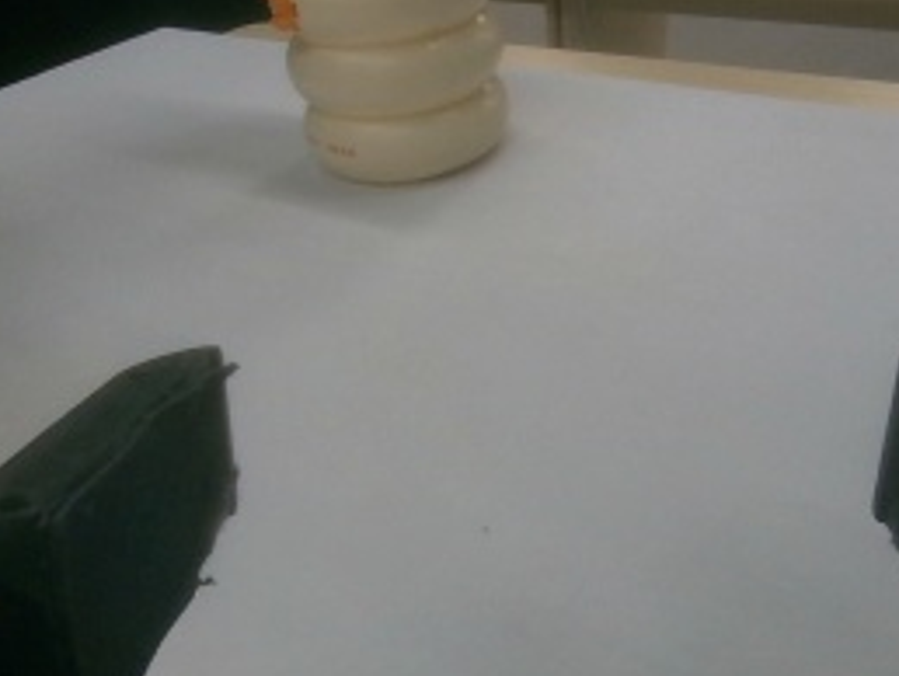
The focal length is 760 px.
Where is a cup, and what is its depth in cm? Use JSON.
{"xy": [392, 60], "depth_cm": 32.3}
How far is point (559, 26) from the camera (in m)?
1.824
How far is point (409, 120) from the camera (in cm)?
34.1
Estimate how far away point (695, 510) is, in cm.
19.8
